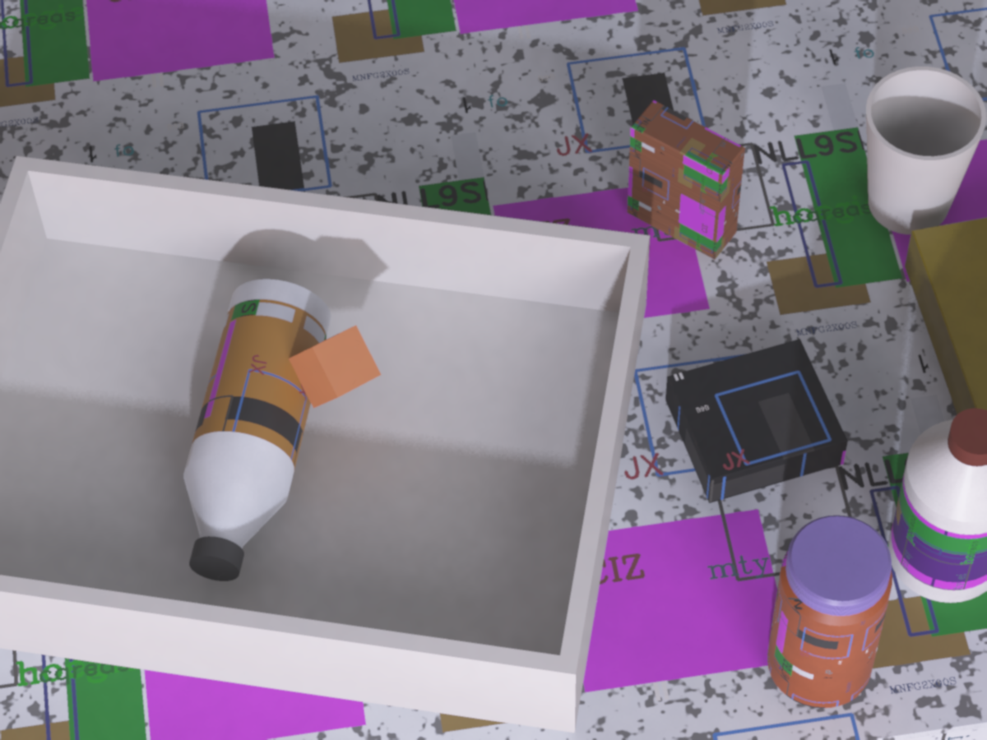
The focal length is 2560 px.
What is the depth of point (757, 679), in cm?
148.1
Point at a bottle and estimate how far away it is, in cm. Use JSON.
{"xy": [250, 420], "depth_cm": 150.6}
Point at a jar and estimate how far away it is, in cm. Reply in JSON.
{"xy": [829, 611], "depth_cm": 137.0}
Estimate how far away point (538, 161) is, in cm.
168.9
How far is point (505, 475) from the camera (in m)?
1.555
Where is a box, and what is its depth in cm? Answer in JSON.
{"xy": [755, 420], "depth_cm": 154.3}
